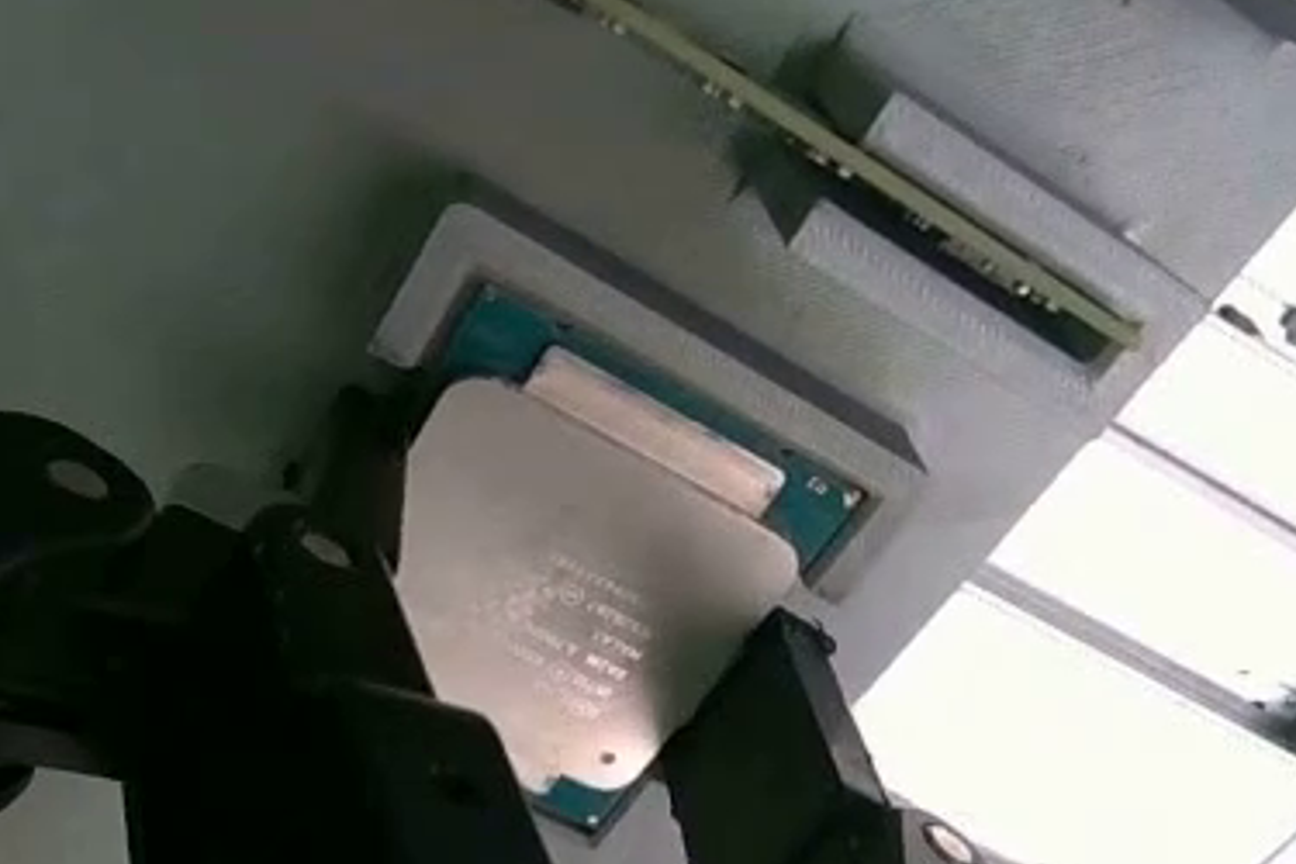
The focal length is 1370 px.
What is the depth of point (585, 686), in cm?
15.0
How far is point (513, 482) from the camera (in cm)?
13.9
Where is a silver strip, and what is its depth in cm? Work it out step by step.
Position in the image: (654, 447)
Edges: (537, 366), (772, 497)
Size in pixels = √((772 − 537)² + (497 − 366)²) = 269 px
True size ≈ 2.9 cm
Distance = focal length × true size ÷ size in pixels = 1370 × 2.9 ÷ 269 = 14.8 cm
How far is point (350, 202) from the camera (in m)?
0.140
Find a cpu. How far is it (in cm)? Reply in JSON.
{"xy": [565, 623], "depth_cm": 14.6}
